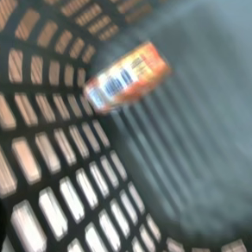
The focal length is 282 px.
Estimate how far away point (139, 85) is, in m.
0.244
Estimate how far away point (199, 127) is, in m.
0.276
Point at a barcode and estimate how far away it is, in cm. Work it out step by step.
Location: (127, 78)
Opposite edges: (105, 91), (129, 73)
Size in the image = sqrt((129 - 105)^2 + (91 - 73)^2) = 30 px
Real size: about 2.6 cm
Distance = focal length * real size / size in the image = 282 * 2.6 / 30 = 24.4 cm
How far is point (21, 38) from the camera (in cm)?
19.9
